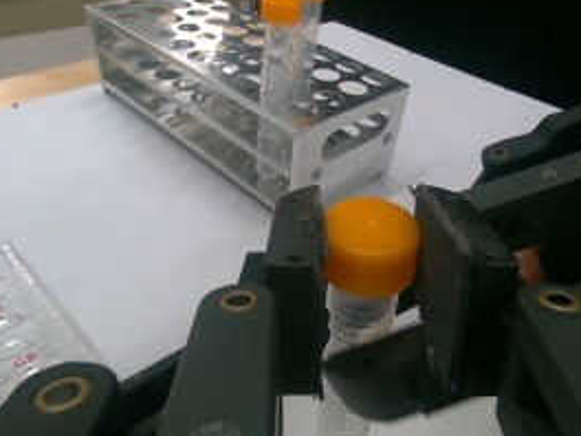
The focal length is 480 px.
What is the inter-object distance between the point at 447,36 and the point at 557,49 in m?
0.276

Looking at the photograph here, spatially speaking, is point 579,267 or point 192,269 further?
point 192,269

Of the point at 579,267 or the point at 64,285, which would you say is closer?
the point at 579,267

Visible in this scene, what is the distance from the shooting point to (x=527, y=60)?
1001mm

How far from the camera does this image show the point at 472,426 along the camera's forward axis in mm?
205

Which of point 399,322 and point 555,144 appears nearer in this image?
point 555,144

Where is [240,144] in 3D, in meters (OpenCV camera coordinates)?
(-0.031, -0.046, 0.304)

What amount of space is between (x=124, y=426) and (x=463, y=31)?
3.993 feet

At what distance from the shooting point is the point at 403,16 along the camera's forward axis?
1.233m

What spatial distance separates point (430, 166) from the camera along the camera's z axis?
1.215ft

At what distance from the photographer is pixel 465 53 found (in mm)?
1120

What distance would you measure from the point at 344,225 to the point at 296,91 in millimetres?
198

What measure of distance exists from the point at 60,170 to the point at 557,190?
1.031 feet

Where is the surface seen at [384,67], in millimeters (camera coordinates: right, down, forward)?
(103, -165, 520)

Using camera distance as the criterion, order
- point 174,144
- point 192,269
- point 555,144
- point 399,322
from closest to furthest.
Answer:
point 555,144, point 399,322, point 192,269, point 174,144

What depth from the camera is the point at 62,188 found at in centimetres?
32.3

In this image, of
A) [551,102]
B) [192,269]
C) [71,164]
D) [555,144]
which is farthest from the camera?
[551,102]

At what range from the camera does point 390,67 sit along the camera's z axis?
1.709 ft

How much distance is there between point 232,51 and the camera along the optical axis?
1.082ft

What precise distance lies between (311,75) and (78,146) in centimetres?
18.4

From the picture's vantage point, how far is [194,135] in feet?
1.152

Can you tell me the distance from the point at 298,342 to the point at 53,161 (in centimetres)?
32.0

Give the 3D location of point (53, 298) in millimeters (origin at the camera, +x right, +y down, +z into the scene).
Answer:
(-79, 27, 165)
